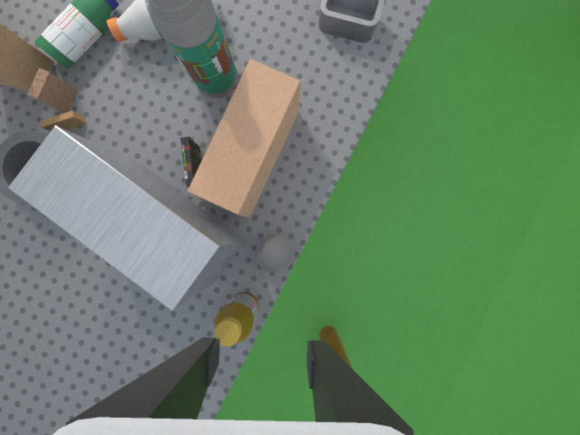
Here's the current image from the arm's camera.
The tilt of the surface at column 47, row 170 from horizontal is 0 deg.
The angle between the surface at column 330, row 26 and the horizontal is 90 deg.
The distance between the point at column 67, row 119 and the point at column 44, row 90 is 4 cm.
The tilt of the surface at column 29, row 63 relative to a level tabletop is 90 deg.
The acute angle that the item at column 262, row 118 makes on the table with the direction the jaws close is 67 deg.
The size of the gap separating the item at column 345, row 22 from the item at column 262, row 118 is 13 cm.
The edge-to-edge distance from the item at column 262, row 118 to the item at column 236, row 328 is 12 cm.
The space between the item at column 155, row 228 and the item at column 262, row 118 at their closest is 2 cm.
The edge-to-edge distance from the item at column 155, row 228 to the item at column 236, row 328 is 4 cm.
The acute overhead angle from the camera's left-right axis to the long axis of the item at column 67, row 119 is 18 deg.
